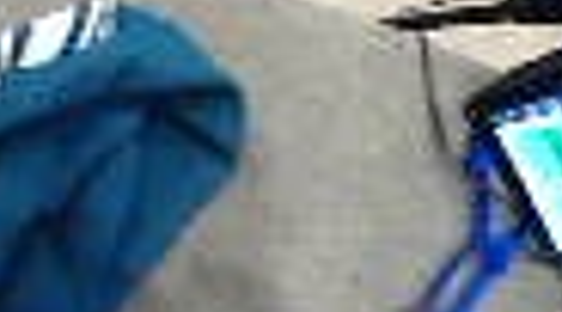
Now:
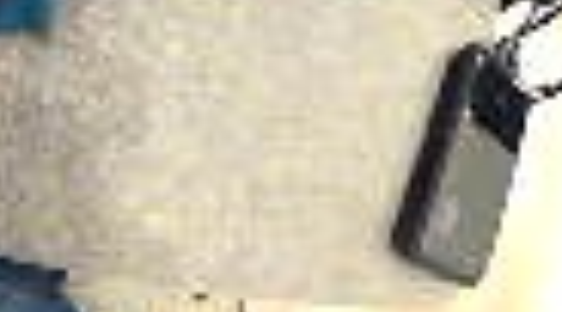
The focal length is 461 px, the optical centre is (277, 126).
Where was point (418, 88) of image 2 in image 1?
out of view
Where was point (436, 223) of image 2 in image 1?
out of view
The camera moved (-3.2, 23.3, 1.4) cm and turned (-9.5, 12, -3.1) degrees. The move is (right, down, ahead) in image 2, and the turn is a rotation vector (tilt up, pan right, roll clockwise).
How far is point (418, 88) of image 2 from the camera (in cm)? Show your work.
Match in image 1: out of view, so can't triangulate
Depth ~ 28.7 cm
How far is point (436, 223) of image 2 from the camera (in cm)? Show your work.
Match in image 1: out of view, so can't triangulate
Depth ~ 25.3 cm
